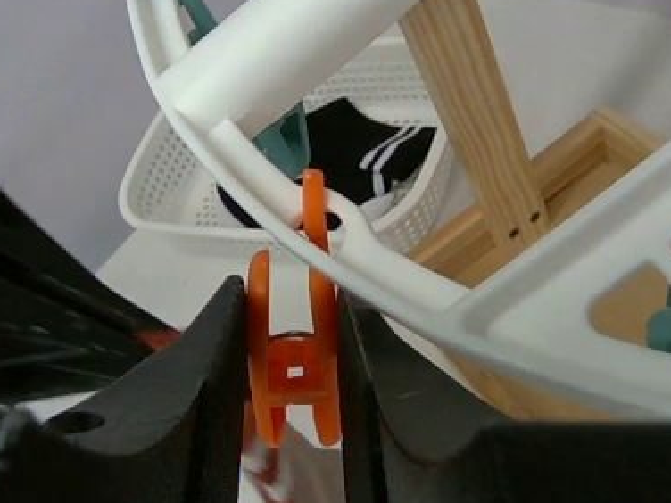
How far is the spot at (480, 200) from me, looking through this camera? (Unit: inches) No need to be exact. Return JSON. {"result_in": 22}
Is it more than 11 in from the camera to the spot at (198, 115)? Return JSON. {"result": false}
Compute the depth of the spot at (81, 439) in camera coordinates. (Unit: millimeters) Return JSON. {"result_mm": 34}
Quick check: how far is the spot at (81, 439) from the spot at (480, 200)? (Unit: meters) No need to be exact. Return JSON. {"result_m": 0.54}
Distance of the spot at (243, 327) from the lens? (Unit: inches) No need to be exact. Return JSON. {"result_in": 5}
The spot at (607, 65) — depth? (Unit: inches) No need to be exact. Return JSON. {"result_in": 27}
